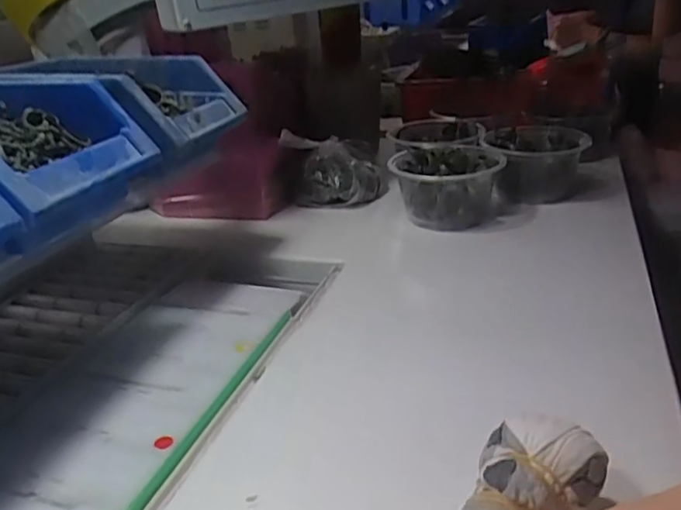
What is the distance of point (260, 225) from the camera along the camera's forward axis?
641 mm

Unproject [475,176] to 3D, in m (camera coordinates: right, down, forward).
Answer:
(0.127, -0.074, 0.567)

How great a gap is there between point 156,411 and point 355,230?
330mm

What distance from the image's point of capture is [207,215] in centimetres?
68.2

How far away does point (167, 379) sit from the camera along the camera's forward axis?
395mm

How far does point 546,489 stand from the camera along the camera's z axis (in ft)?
0.85

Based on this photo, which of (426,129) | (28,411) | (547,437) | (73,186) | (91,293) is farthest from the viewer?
(426,129)

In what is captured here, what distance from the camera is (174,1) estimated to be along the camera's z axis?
49.7 centimetres

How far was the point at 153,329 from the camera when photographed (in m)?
0.45

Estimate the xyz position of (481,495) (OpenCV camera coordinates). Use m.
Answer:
(0.060, 0.103, 0.257)

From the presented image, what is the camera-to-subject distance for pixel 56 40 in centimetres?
67.5

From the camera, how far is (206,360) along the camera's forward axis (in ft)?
1.35

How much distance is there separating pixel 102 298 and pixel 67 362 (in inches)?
3.85

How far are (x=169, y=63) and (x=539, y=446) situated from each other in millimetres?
435

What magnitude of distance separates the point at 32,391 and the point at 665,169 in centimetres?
81.3

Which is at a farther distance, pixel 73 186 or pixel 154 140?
pixel 154 140

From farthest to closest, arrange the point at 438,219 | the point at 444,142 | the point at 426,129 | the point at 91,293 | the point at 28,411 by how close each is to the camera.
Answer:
1. the point at 426,129
2. the point at 444,142
3. the point at 438,219
4. the point at 91,293
5. the point at 28,411

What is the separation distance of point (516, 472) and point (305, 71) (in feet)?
2.29

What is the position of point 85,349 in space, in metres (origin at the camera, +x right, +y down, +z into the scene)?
(-0.188, 0.070, 0.445)

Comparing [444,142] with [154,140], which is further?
[444,142]

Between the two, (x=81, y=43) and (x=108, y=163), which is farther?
(x=81, y=43)

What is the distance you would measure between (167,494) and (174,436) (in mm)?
36

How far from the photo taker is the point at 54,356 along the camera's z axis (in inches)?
17.31
